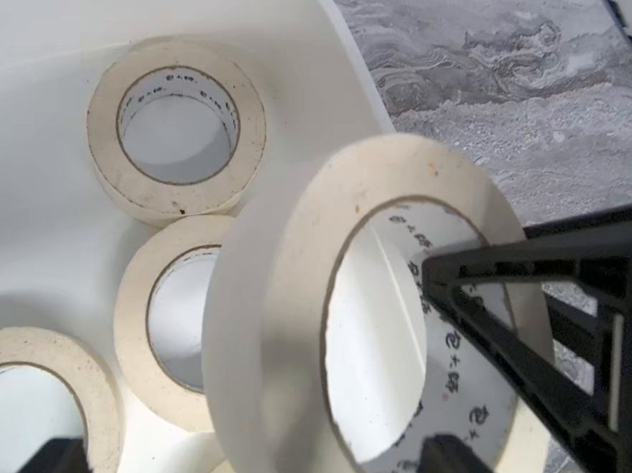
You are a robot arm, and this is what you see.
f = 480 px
Q: Hit the tape roll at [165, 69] from its left side, as seen in the image: would it move toward the picture's middle?
A: yes
Q: Should the camera swing right or left to bring the tape roll toward the centre of the view?
A: left
